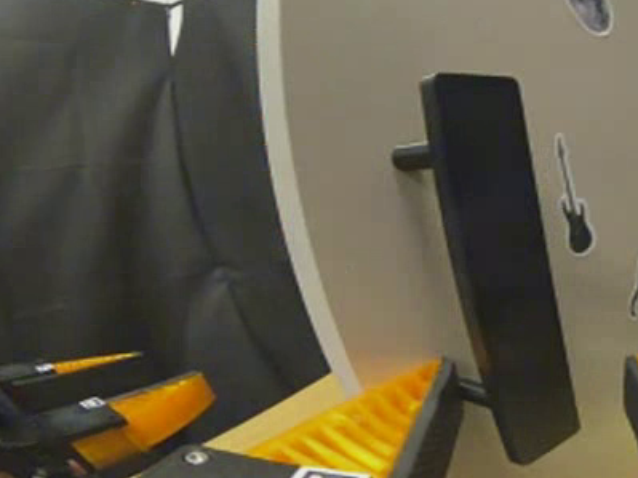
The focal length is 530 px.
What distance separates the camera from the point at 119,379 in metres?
1.129

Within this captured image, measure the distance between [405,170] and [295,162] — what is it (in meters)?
0.033

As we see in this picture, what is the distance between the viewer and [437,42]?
147mm

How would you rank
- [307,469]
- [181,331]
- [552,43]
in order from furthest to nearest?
[181,331] > [552,43] > [307,469]

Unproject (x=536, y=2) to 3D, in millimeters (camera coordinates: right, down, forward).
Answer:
(79, -106, 167)

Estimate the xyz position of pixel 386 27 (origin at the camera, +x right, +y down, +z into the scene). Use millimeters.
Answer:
(16, -70, 139)

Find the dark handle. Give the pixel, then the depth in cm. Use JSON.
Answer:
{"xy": [501, 270], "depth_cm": 12.8}

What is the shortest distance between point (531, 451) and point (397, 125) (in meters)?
0.117

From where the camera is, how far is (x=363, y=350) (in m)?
0.135

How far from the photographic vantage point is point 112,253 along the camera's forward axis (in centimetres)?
106.3

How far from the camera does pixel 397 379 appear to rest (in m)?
0.132

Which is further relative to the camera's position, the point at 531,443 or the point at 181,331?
the point at 181,331

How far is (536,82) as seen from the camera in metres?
0.165

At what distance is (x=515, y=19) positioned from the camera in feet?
0.530

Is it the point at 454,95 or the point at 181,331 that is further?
the point at 181,331

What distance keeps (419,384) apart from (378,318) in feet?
0.075

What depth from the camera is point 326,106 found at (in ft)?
0.432

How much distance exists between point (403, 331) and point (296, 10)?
104mm
